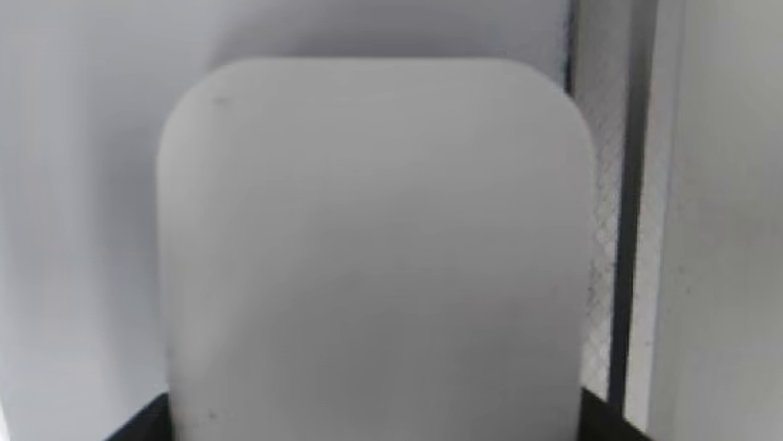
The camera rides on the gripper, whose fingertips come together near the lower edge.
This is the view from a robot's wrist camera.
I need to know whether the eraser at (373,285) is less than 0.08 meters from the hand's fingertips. Yep.
